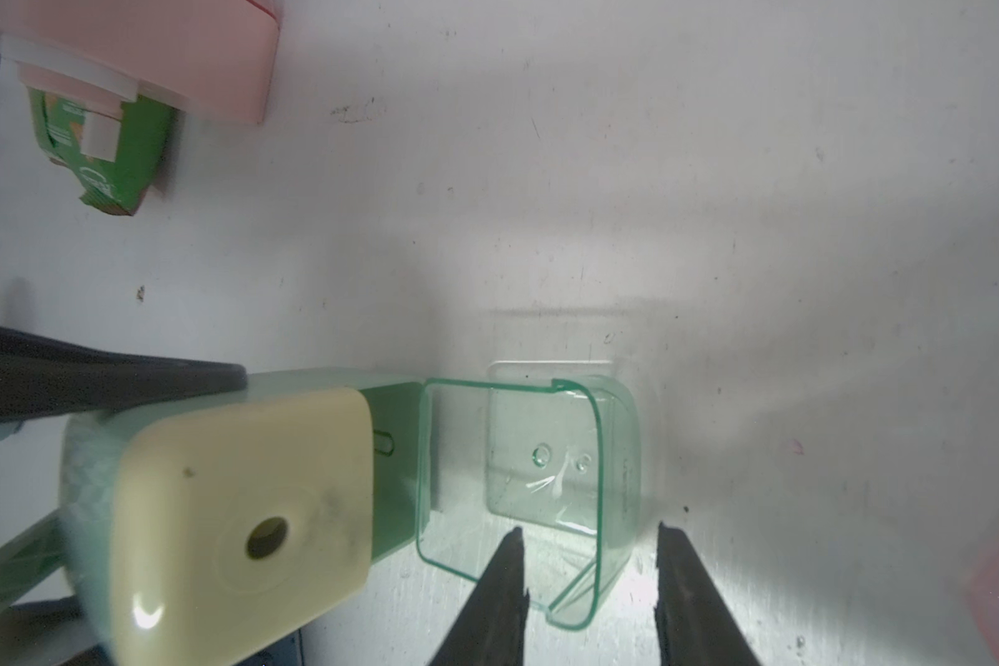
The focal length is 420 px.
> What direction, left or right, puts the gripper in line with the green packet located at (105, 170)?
Left for the green packet located at (105, 170).
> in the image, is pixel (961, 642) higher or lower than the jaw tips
Pixel (961, 642) is lower in the image.
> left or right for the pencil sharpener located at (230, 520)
left
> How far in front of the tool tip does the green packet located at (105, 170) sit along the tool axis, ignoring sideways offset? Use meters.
0.17 m along the approach axis.
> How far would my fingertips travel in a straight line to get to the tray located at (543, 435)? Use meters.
Roughly 0.05 m.
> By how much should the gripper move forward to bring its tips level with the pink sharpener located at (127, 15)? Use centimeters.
13 cm or so.
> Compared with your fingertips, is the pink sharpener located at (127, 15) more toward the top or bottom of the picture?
The pink sharpener located at (127, 15) is closer to the top edge than the fingertips.
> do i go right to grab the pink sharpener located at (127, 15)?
No.
